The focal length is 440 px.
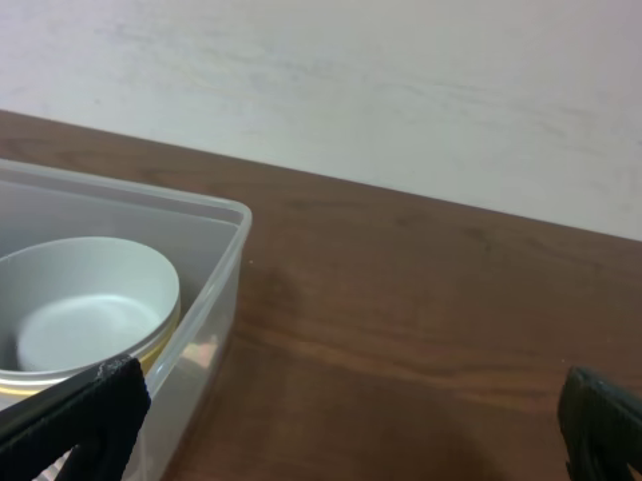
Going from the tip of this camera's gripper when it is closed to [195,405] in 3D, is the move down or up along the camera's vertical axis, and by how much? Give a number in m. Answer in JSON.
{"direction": "down", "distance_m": 0.070}

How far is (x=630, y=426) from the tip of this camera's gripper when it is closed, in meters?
0.053

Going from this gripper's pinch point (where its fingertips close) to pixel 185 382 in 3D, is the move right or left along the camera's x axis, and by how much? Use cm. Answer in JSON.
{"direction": "left", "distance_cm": 8.1}

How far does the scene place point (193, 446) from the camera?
259 millimetres

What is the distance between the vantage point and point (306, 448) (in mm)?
266

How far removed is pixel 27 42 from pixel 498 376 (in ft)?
2.358

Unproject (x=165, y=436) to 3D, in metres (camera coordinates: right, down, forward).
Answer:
(-0.083, 0.105, 0.238)

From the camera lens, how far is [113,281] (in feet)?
1.021

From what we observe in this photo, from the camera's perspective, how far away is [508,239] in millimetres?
531

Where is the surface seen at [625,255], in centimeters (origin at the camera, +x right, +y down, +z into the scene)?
(39.0, 2.0, 53.0)

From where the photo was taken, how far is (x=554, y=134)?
20.92 inches

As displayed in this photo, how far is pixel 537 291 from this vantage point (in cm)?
43.9

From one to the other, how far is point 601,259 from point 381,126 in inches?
12.75

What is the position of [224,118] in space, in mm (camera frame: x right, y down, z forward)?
(-134, -170, 611)

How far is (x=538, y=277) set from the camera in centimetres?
46.5

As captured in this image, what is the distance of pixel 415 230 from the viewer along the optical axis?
1.711ft

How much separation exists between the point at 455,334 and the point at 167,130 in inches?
19.37

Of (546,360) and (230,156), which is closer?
(546,360)

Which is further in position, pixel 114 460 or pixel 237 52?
pixel 237 52

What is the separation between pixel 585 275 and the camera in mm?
477

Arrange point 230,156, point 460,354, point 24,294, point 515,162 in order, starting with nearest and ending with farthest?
point 24,294 → point 460,354 → point 515,162 → point 230,156

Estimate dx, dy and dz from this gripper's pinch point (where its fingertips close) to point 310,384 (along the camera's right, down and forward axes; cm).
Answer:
(-1.2, 6.7, 21.4)

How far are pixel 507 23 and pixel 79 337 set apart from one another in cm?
52.4

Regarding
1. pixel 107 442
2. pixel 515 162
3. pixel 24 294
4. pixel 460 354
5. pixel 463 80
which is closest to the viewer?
pixel 107 442

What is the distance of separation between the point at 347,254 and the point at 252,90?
0.277 meters

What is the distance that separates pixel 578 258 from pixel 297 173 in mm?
384
